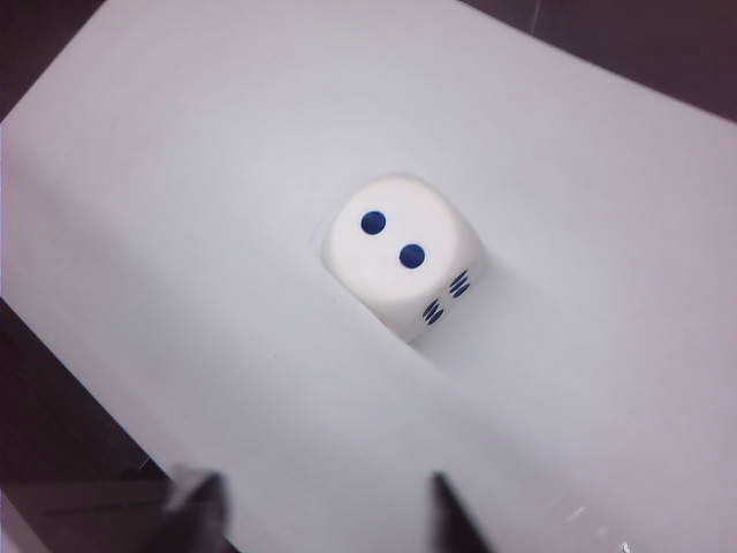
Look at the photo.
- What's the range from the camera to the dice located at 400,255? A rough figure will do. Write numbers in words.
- three hundred eleven millimetres
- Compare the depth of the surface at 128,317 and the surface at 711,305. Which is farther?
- the surface at 128,317
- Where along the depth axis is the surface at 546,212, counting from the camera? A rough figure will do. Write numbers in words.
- three hundred eighty-seven millimetres
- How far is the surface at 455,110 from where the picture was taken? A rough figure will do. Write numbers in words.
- four hundred twenty-five millimetres
